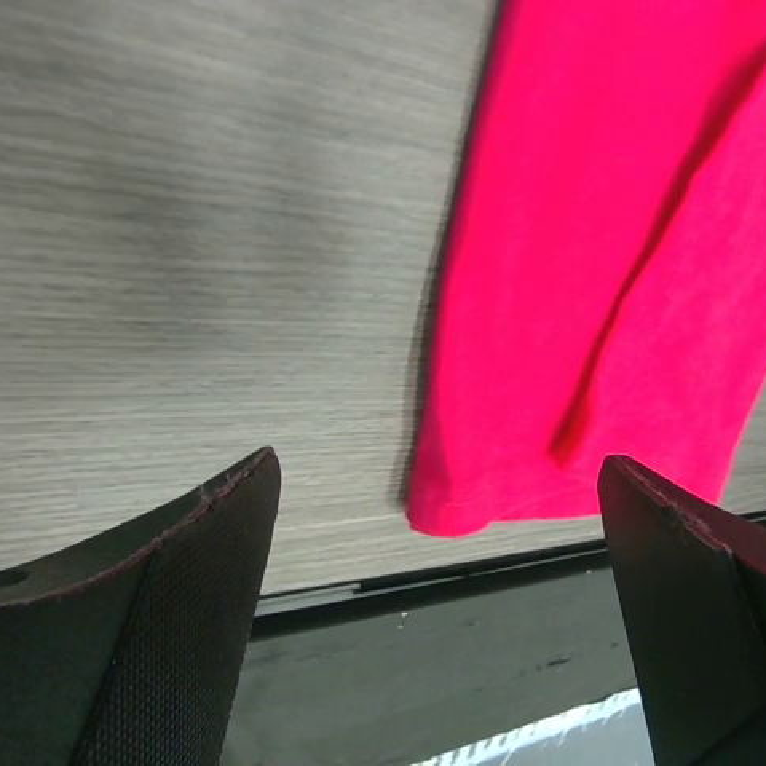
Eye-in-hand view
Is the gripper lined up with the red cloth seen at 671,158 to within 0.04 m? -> Nope
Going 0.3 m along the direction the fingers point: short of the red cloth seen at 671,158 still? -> Nope
